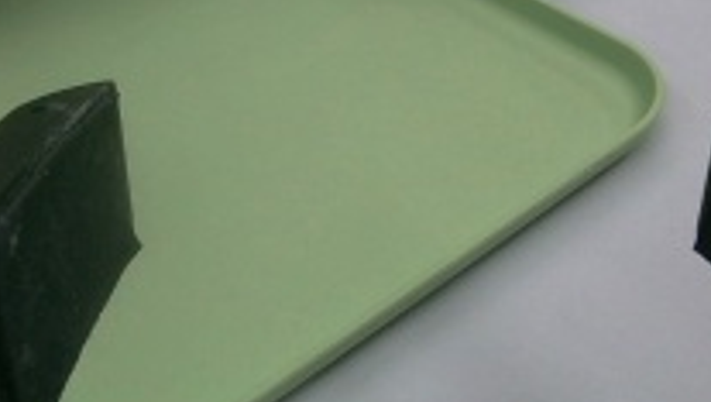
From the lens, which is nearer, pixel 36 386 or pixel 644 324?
pixel 36 386

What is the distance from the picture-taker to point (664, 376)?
0.189m

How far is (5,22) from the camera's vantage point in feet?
1.191

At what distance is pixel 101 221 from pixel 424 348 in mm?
130

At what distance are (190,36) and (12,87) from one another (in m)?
0.079

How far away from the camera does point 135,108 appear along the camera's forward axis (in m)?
0.299

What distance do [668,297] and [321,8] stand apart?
195mm

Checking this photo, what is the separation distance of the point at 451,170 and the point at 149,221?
4.04 inches

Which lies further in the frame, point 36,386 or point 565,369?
point 565,369

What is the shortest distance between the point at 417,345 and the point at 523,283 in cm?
3.6

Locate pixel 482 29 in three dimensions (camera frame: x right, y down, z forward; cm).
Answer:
(5.2, -7.0, 29.9)

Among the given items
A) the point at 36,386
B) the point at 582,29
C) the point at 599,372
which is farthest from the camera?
the point at 582,29

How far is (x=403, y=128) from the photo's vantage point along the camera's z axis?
0.266 meters

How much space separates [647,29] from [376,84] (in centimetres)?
11.0

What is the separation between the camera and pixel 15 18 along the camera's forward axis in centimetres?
36.3

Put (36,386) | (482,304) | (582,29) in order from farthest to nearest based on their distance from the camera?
(582,29)
(482,304)
(36,386)

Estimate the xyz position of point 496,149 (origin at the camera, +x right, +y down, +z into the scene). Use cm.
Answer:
(4.8, -1.8, 25.2)

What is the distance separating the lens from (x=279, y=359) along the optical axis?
0.688ft

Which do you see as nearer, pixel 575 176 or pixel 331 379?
pixel 331 379

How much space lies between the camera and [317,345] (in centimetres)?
21.1

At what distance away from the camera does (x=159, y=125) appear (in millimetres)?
289

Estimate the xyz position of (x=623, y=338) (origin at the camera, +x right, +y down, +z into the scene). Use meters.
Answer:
(0.071, 0.036, 0.198)

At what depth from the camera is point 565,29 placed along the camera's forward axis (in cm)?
28.1
